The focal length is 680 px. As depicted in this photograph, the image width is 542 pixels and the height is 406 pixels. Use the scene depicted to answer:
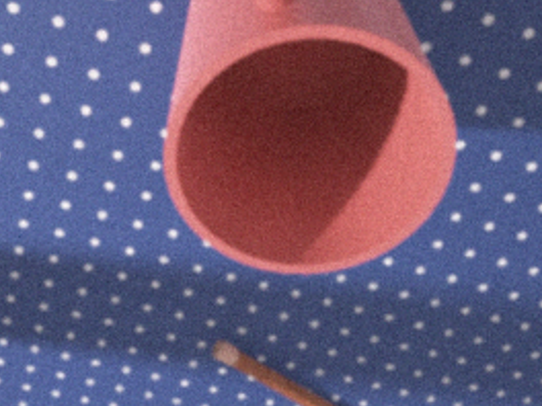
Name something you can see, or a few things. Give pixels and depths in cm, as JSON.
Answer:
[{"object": "pencil", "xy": [288, 388], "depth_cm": 37.3}, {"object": "mug", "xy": [300, 109], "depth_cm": 27.8}]

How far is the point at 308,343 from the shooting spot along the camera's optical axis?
365 mm

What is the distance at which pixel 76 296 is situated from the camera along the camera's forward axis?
341 millimetres

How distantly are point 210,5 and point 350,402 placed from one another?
0.267 m

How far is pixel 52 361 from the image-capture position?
1.211ft

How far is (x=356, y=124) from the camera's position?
0.251m

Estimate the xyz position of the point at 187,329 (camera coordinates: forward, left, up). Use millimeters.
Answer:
(356, 44, -67)

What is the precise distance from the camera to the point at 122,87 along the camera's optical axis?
27.5 cm

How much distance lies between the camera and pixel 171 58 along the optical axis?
0.268 metres

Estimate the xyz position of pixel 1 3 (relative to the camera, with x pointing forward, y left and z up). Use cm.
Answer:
(25.3, 10.2, 7.5)

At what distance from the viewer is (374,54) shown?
26.6cm

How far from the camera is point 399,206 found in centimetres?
20.1
